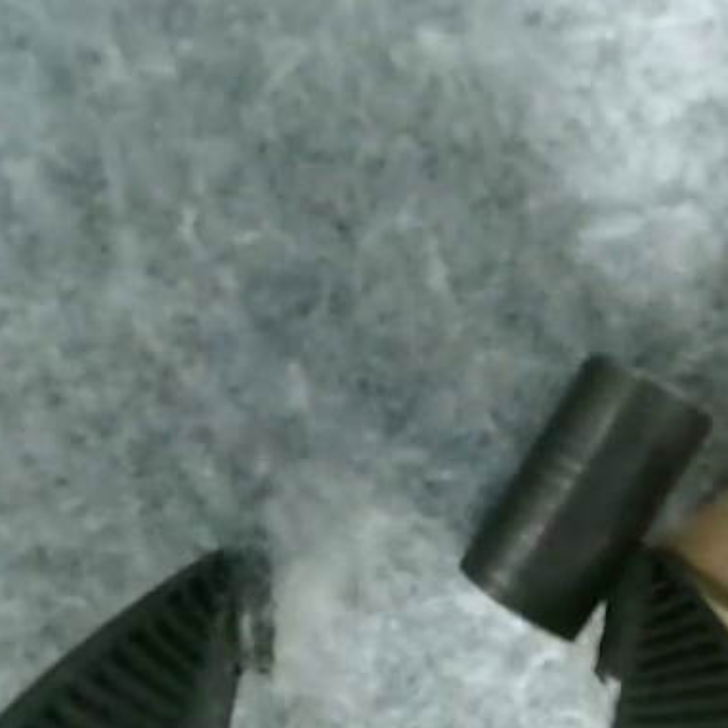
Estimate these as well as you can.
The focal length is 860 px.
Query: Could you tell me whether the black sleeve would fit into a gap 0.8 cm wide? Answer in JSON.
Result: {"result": false}
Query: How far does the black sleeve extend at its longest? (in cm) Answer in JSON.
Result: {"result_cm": 3.4}
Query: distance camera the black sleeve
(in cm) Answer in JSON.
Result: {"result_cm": 10.8}
